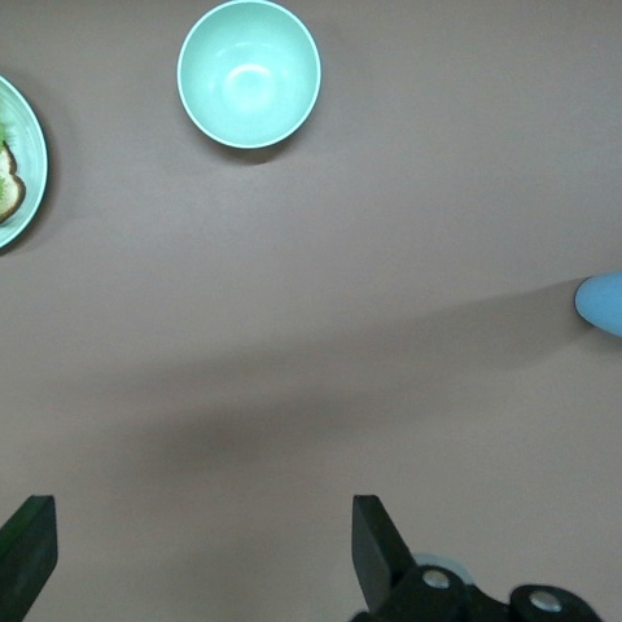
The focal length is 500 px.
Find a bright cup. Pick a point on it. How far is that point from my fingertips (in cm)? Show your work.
Where the fingertips would meet: pixel (205, 506), depth: about 16.4 cm
Bright cup: pixel (612, 301), depth: about 50.0 cm
Forward = object depth - fingertip depth = 50.0 - 16.4 = 33.6 cm
Right of the fingertips: about 38.7 cm
Down from the fingertips: about -7.8 cm
Distance = sqrt(forward^2 + right^2 + down^2) = sqrt(33.6^2 + 38.7^2 + (-7.8)^2) = 51.8 cm
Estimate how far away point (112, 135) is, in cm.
52.8
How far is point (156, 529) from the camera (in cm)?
59.0
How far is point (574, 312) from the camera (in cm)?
56.1
